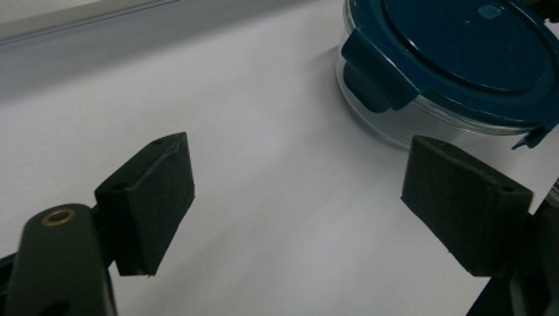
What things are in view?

A clear round container with a blue lid, a white surface and the gripper's two dark jaws.

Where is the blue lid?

On the clear container

How much farther than the point at (198, 49) is the point at (326, 45) from the camera (centimeters)? Tell me briefly.

It's 3.7 cm farther away.

Is the container at (455, 59) more distant from the camera than 30 cm?

No

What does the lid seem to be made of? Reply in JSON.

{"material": "plastic"}

If you stretched a string from the container at (455, 59) straight to the point at (82, 191), how long would it be (centimeters)? Tell me briefly.

It comes to 20.8 cm.

The point at (82, 191) and the point at (299, 87): which one is nearer to the camera? Tell me briefly.

The point at (82, 191) sits closer.

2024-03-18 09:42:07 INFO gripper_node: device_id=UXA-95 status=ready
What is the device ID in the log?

UXA-95

